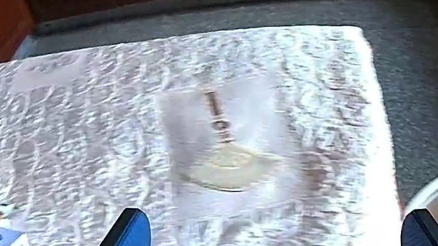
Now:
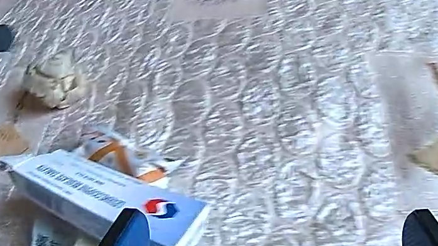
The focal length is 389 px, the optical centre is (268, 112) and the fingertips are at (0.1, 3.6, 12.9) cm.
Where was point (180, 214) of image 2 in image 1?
[2, 241]
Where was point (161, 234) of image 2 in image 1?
out of view
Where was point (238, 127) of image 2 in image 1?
[56, 173]
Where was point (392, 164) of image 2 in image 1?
[169, 184]
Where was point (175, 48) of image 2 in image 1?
[16, 116]
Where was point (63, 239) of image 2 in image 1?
out of view
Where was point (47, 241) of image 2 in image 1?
out of view
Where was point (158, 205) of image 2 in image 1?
out of view
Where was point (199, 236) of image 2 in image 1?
out of view
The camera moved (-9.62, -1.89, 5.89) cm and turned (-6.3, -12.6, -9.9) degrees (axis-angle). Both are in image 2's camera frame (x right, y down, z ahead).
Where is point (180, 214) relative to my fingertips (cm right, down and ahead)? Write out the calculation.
In image 1: (2, 241)
Lens distortion: too large to triangulate
Estimated depth: about 19.2 cm
Right of the camera: about -4.6 cm
Down from the camera: about 5.3 cm
Offset = (right, down, depth) - fingertips = (-4.6, 5.3, 19.2) - (0.1, 3.6, 12.9) = (-4.7, 1.7, 6.3) cm
If I closed now, would that point be between the fingertips? no
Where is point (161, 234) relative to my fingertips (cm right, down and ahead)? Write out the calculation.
In image 1: out of view, so can't triangulate
Estimated depth: about 17.5 cm
Right of the camera: about -5.1 cm
Down from the camera: about 5.8 cm
Offset = (right, down, depth) - fingertips = (-5.1, 5.8, 17.5) - (0.1, 3.6, 12.9) = (-5.2, 2.2, 4.6) cm
If I closed now, would that point be between the fingertips? no
